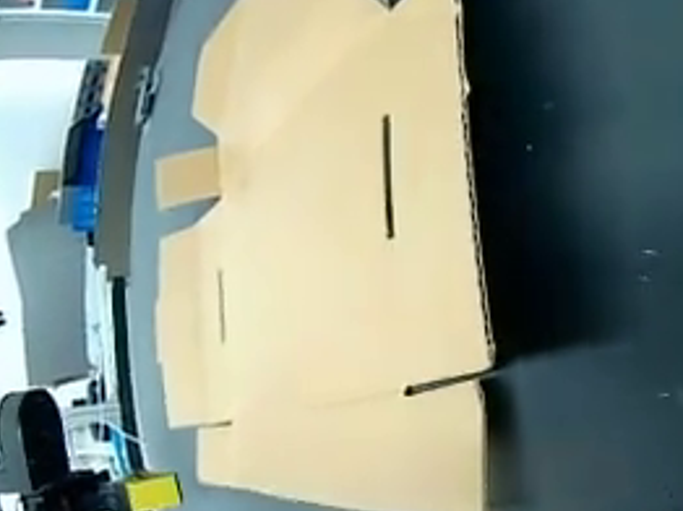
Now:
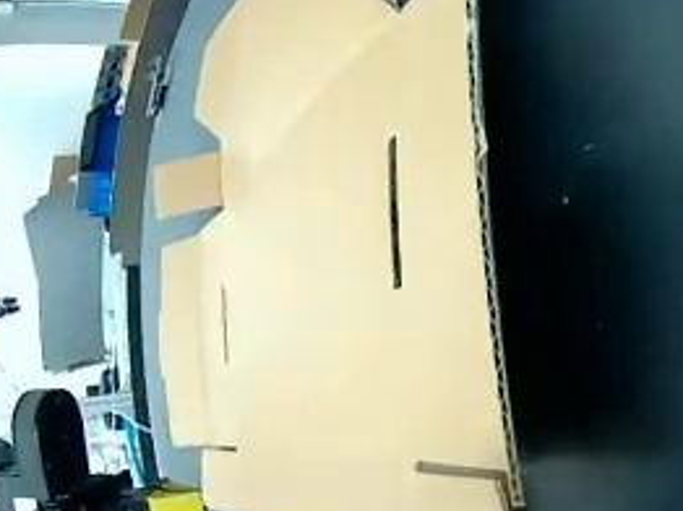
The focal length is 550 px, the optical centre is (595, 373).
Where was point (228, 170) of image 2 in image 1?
[225, 163]
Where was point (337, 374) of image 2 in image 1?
[333, 329]
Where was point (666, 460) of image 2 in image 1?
[617, 351]
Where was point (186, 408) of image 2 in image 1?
[182, 389]
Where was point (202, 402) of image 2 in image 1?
[198, 382]
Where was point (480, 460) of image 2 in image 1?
[462, 380]
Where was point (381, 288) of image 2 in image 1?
[375, 244]
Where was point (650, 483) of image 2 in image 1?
[605, 374]
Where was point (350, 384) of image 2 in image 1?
[345, 336]
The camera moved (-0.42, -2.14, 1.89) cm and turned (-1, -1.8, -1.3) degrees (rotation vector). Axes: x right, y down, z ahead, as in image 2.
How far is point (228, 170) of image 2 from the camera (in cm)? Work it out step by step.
In image 1: (225, 163)
Lens distortion: too large to triangulate
Depth by eye ≈ 24.9 cm
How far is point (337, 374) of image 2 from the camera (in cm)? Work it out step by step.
In image 1: (333, 329)
Lens distortion: too large to triangulate
Depth by eye ≈ 16.6 cm
